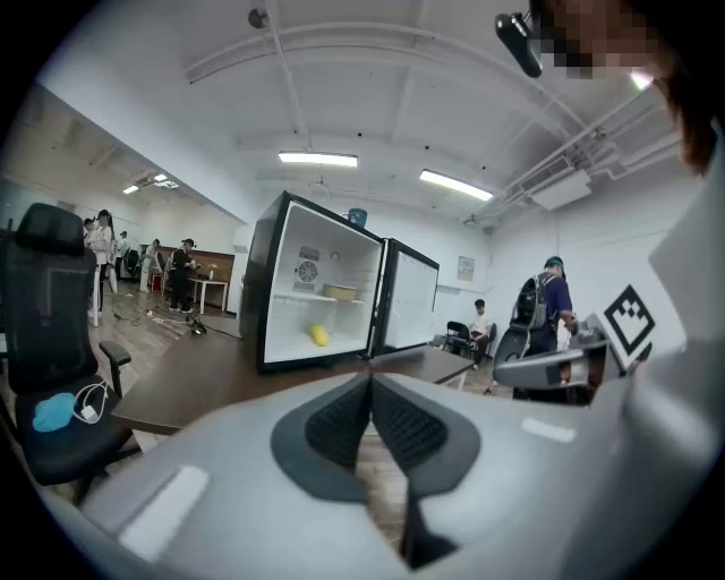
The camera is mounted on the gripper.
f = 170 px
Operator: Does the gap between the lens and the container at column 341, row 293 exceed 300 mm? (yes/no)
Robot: Yes.
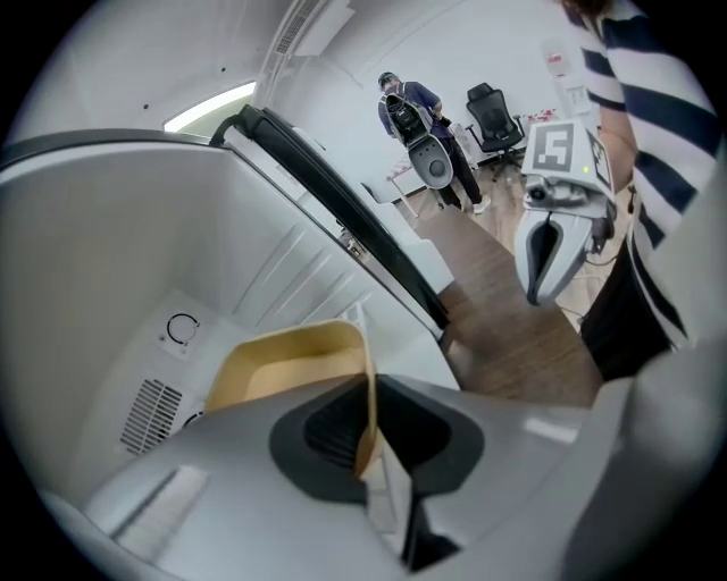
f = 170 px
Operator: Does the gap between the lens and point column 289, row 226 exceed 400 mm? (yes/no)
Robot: No.
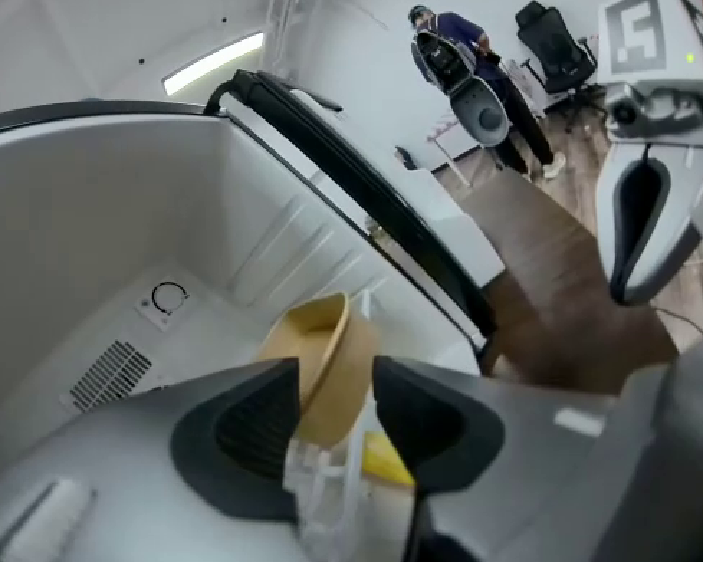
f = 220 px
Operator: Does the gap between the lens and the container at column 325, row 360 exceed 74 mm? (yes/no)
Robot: Yes.
